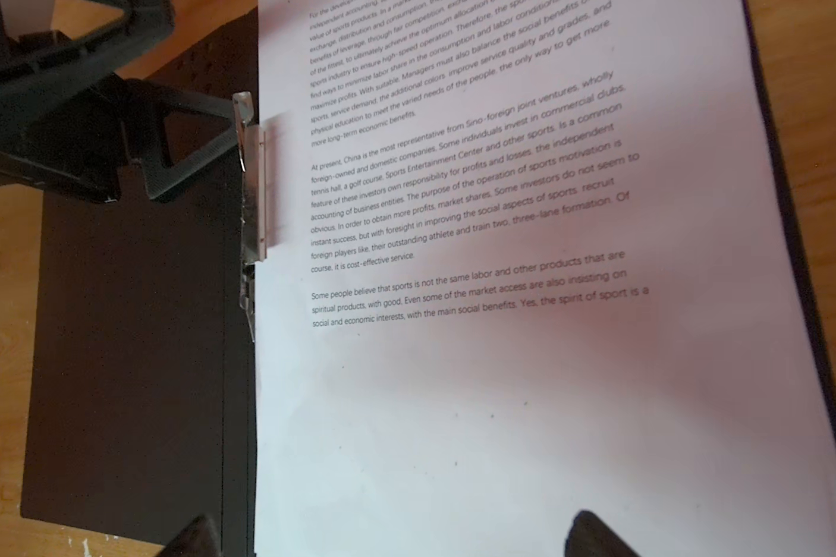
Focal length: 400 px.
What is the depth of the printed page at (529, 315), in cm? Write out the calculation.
Real size ~ 21.8 cm
Opposite edges: (257, 315), (802, 316)
Size in the image = sqrt((802 - 257)**2 + (316 - 315)**2) = 545 px
Depth = focal length * real size / size in the image = 400 * 21.8 / 545 = 16.0 cm
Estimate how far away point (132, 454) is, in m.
0.264
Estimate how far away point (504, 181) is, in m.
0.166
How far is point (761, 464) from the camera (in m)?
0.119
